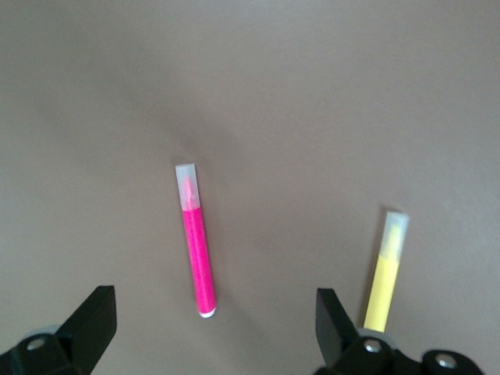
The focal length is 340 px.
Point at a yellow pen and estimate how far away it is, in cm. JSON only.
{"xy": [396, 220], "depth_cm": 25.9}
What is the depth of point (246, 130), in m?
0.263
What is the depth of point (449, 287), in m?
0.266
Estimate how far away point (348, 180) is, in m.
0.260
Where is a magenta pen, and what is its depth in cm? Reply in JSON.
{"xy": [187, 184], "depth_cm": 27.2}
